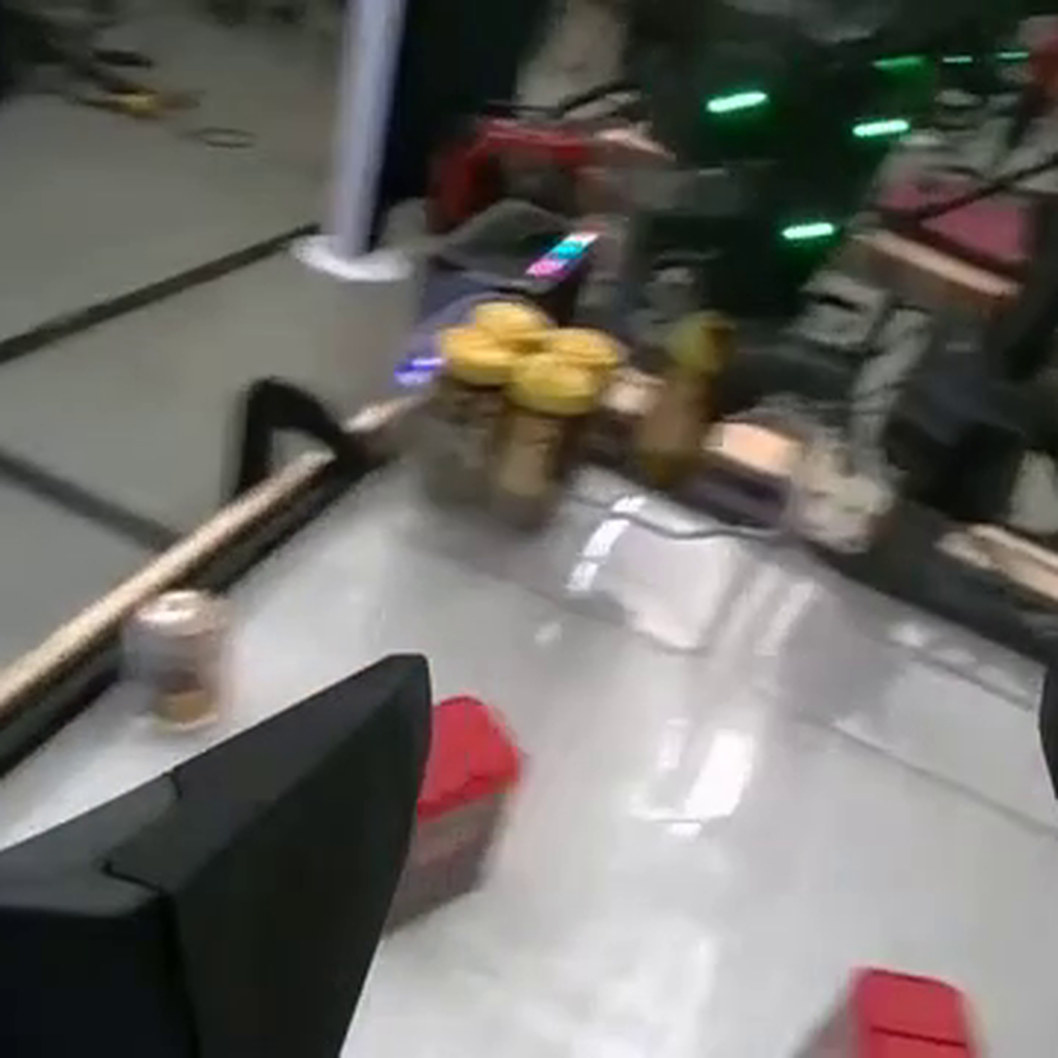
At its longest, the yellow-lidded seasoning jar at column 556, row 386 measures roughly 107 mm.
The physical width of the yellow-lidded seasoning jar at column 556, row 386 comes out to 48 mm.
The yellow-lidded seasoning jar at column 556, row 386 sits 578 mm from the camera.
